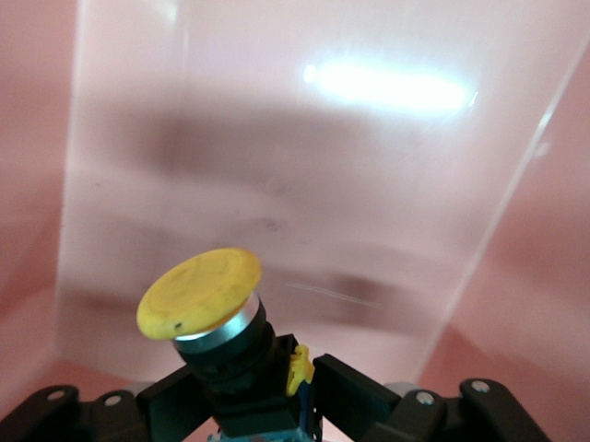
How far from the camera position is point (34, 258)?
187 mm

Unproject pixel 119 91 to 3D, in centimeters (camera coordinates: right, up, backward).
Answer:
(-8.7, 6.4, -17.3)

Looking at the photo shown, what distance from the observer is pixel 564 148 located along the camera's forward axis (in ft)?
0.47

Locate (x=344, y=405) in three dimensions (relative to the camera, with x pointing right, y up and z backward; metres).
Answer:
(0.014, -0.054, -0.104)

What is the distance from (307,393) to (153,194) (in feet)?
0.42

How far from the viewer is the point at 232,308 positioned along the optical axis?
0.322 feet

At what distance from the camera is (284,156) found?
0.573 ft

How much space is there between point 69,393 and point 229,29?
0.500 ft

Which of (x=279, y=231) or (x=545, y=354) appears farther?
(x=279, y=231)

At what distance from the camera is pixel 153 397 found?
0.361 feet

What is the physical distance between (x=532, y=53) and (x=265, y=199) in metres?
0.14

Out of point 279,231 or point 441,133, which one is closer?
point 441,133

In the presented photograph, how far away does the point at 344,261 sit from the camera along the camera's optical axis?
0.616 ft

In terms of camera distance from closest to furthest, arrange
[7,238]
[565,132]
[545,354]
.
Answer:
[545,354] < [565,132] < [7,238]

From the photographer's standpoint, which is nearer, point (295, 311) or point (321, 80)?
point (321, 80)

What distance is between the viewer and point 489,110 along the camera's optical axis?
0.524 ft

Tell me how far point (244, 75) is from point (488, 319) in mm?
158

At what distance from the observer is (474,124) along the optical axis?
162 millimetres

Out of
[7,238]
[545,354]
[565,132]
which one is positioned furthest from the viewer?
[7,238]

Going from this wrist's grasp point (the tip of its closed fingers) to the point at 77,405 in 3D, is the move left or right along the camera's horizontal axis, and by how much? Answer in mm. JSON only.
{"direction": "left", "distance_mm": 53}

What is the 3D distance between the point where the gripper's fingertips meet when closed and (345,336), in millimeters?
54

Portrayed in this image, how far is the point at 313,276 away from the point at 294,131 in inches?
3.02

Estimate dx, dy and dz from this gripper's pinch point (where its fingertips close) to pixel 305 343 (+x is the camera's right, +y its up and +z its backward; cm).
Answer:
(1.6, -1.0, -4.1)

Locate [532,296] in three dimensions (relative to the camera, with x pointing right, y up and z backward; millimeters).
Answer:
(93, -29, -139)

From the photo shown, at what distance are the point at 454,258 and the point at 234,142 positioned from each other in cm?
12.6

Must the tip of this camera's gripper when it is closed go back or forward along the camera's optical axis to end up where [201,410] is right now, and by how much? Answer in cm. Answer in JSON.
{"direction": "back", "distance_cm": 4.4}

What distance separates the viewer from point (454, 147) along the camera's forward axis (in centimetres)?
16.6
